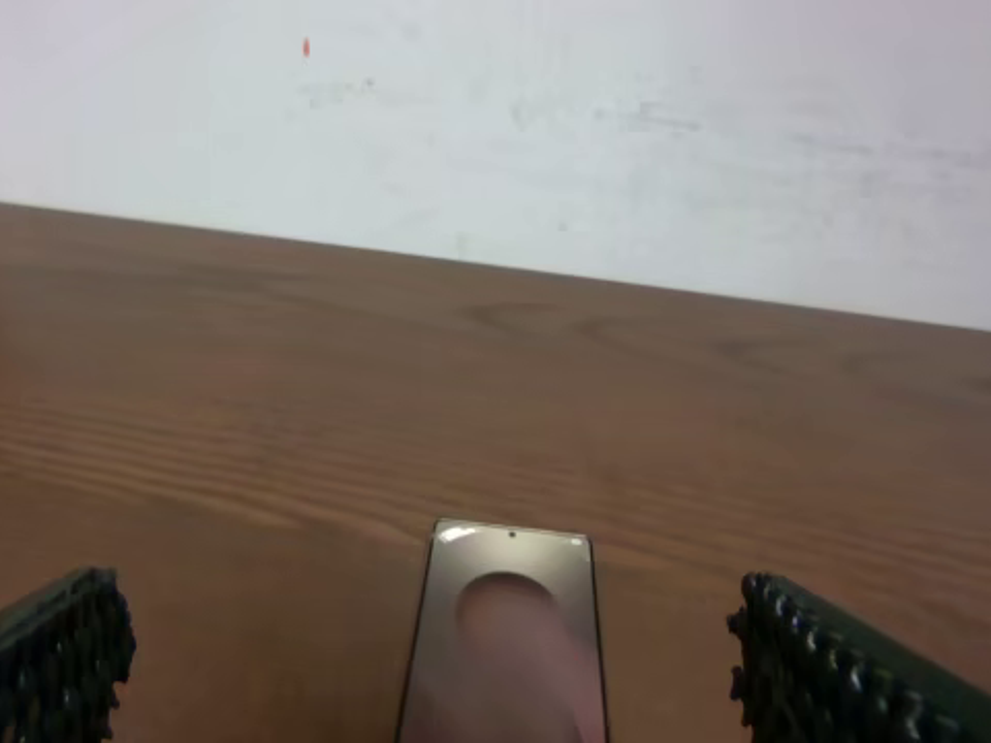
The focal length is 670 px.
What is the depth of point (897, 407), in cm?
46.8
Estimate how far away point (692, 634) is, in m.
0.29
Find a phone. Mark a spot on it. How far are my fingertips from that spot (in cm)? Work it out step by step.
Where the fingertips would meet: pixel (440, 609), depth ~ 9.5 cm
Phone: pixel (504, 680), depth ~ 26.6 cm
Forward = object depth - fingertip depth = 26.6 - 9.5 = 17.1 cm
Right of the fingertips ~ 2.4 cm
Down from the fingertips ~ 8.9 cm
Straight-line distance = sqrt(forward**2 + right**2 + down**2) = sqrt(17.1**2 + 2.4**2 + 8.9**2) = 19.4 cm
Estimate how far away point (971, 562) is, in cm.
34.3
